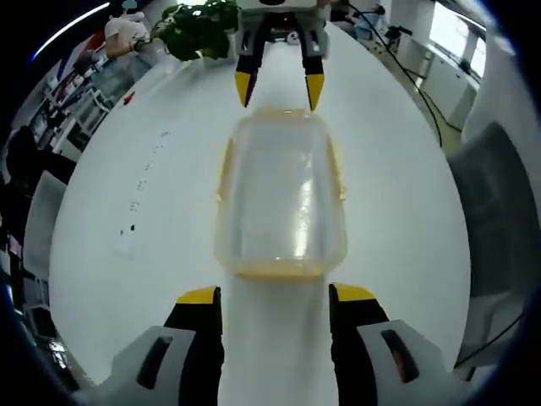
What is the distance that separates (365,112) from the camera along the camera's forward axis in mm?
293

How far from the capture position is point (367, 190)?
0.227m

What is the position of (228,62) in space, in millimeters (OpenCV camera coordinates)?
(-151, -459, 435)

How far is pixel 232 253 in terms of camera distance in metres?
0.207

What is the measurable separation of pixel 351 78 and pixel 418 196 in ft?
1.147

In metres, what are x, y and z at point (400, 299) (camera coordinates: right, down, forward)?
(0.160, 0.122, 0.162)

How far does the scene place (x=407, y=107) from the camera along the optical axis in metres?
0.304

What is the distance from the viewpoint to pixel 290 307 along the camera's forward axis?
177mm

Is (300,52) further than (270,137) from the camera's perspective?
Yes

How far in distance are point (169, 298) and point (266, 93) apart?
411 millimetres

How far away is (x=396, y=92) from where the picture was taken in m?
0.332

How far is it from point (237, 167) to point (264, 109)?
140mm

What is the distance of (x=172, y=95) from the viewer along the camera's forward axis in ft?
1.294

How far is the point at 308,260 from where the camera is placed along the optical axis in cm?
19.7

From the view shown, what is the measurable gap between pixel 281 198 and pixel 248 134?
5.15 inches

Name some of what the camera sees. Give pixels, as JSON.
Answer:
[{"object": "clear container", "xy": [283, 199]}, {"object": "potted plant", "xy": [199, 26]}]

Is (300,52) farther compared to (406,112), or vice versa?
(300,52)

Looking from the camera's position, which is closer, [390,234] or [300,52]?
[390,234]
